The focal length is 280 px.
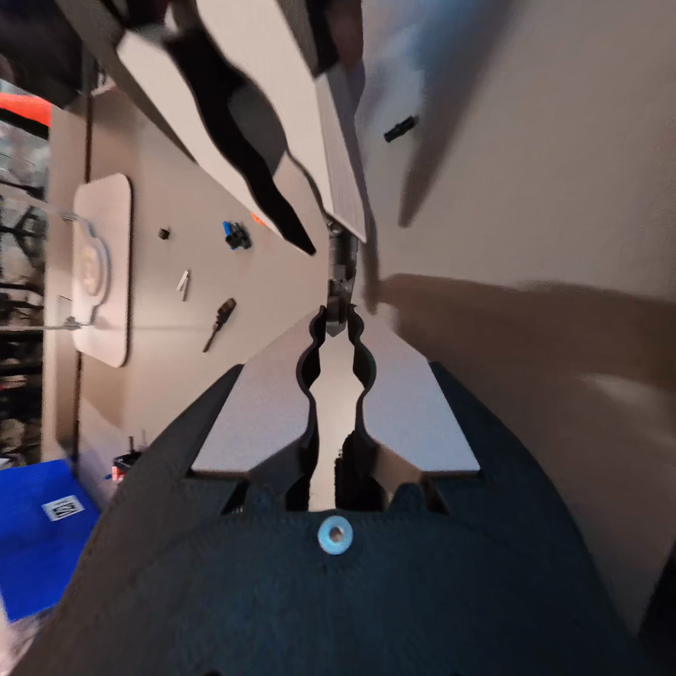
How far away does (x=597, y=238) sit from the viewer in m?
0.114

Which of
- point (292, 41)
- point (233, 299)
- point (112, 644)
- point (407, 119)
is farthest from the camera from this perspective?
point (233, 299)

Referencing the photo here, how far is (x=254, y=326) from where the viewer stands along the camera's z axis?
0.726ft

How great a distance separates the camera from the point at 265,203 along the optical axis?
0.446ft

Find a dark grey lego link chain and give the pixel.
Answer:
(340, 270)

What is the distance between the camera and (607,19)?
110mm

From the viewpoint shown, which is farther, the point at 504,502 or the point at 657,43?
the point at 657,43

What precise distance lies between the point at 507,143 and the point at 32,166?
459.3 centimetres

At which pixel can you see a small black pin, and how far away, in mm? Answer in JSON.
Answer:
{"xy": [400, 128], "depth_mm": 150}

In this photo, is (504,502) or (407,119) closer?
(504,502)

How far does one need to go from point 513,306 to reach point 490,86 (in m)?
0.103

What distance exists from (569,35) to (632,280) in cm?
10.4

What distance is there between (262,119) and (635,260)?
16.9cm

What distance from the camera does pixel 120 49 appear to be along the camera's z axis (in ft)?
0.339

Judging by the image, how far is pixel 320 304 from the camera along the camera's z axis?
0.187 meters

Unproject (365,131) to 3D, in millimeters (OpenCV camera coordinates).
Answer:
(16, -121, 166)

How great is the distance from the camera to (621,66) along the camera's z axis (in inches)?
4.27

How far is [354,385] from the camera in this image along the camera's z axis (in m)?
0.176

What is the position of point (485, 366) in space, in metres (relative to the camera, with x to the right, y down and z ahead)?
(0.071, 0.014, 0.137)

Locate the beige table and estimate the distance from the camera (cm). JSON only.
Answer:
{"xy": [530, 183], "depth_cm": 12.5}
